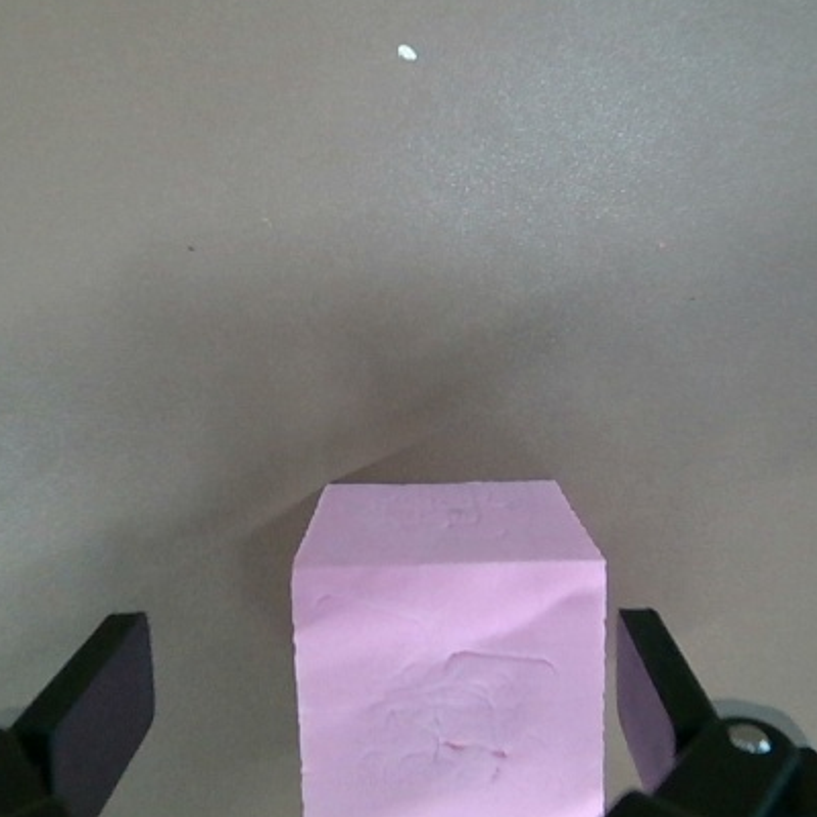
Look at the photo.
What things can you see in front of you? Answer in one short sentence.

I can see a pink block, a small white speck and a few tiny specks on a grey-brown surface, and two dark gripper fingers.

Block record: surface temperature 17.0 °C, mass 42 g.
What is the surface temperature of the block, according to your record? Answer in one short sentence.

The block's surface temperature is 17.0 °C.

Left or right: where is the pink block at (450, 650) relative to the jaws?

Right

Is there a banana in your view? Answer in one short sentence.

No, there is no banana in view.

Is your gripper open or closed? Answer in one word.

Open

